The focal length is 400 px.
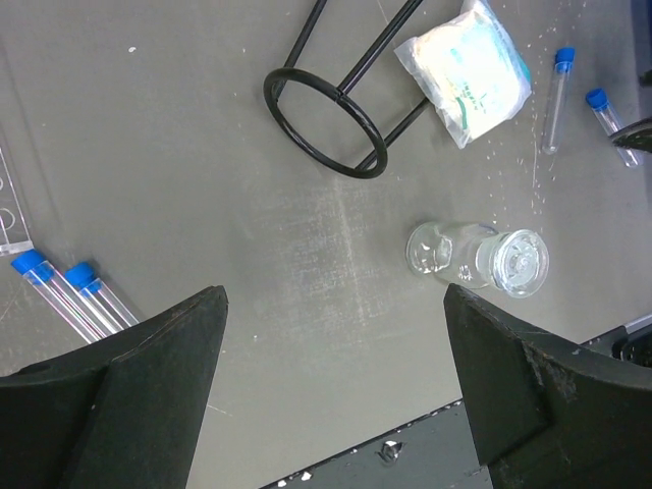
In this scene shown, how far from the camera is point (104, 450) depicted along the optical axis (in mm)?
74

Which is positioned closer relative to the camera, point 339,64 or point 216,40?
point 216,40

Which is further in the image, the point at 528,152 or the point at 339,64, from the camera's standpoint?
the point at 528,152

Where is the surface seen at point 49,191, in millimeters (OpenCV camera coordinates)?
(-152, -29, 212)

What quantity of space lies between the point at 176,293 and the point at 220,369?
0.183ft

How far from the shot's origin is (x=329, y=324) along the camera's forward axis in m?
0.28

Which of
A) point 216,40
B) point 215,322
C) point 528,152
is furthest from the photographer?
point 528,152

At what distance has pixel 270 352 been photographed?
263 millimetres

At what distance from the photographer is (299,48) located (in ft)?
0.81

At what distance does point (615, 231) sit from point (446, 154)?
208 millimetres

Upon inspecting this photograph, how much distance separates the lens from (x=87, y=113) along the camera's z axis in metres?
0.22

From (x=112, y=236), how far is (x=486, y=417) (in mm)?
210

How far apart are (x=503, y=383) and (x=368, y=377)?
20.5 cm

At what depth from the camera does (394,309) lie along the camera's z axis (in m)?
0.29

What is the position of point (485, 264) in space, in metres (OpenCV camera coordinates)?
(0.088, 0.011, 0.226)

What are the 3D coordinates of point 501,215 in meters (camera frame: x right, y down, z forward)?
(0.140, -0.024, 0.326)

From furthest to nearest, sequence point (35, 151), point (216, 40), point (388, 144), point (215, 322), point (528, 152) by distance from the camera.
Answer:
point (528, 152) > point (388, 144) > point (216, 40) > point (35, 151) > point (215, 322)

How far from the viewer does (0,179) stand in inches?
8.03

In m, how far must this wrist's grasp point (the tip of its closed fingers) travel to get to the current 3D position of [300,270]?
0.12

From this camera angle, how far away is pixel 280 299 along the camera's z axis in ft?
0.86

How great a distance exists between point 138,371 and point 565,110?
0.39 m

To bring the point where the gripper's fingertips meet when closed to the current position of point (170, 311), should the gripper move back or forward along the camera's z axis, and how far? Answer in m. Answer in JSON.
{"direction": "back", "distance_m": 0.034}

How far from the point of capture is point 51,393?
6.0cm

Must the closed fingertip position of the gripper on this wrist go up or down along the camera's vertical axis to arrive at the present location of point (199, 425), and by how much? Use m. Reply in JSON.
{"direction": "down", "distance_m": 0.036}

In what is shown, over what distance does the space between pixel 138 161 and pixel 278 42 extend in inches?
4.52

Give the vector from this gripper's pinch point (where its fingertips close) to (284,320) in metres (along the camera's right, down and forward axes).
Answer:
(-0.032, 0.031, 0.115)
